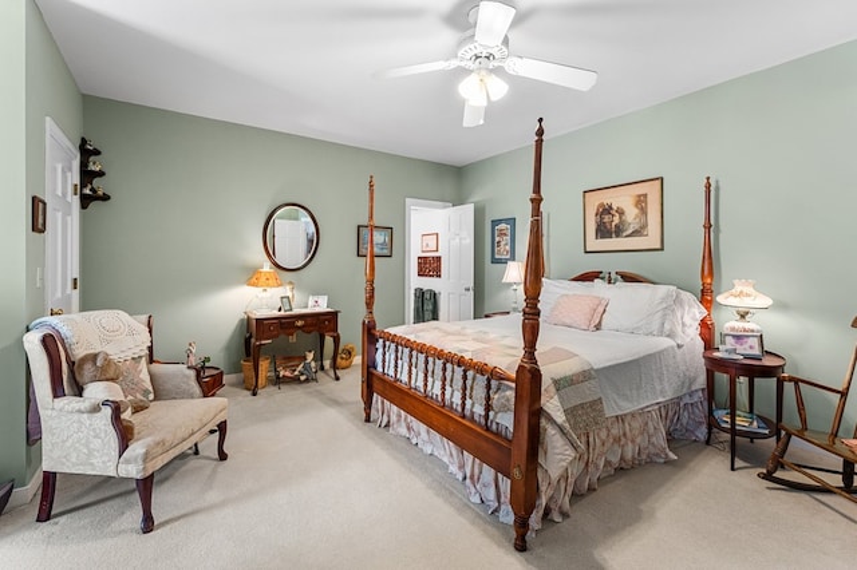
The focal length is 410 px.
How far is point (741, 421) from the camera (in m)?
2.756
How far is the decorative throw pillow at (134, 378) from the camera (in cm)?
241.6
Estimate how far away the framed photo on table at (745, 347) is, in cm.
277.9
